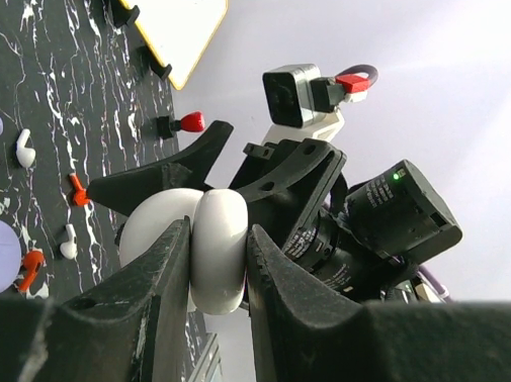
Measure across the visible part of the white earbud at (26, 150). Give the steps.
True size ≈ 3.3 cm
Endpoints: (26, 128), (26, 167)
Size in the image = 167 - 128 = 39 px
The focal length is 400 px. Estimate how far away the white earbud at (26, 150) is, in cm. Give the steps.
Depth = focal length × true size / size in the image = 400 × 3.3 / 39 = 33.8 cm
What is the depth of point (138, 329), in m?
0.06
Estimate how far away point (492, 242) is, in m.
0.74
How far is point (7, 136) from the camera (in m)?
0.31
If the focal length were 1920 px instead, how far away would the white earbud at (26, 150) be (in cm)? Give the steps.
Depth = focal length × true size / size in the image = 1920 × 3.3 / 39 = 162.5 cm
